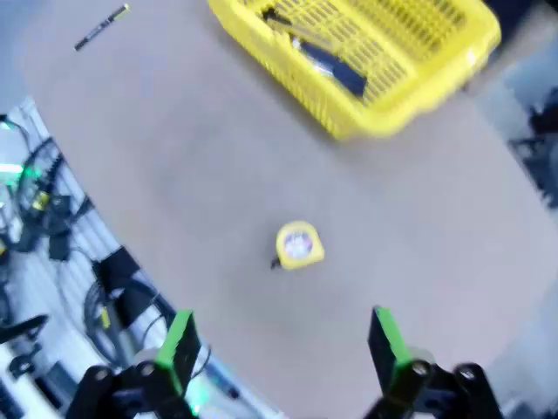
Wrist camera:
Please report the distance between the lens and the round yellow tape measure at (298,245). Measure in centimeters.
42.2 cm

What's the distance from my viewpoint to the spot at (315,78)? Measure in centimeters.
26.0 cm

I'd like the distance from the camera to the spot at (415,305). Measure in centimeters.
43.9 cm

The spot at (370,394) — depth? Measure in centimeters.
43.5 cm

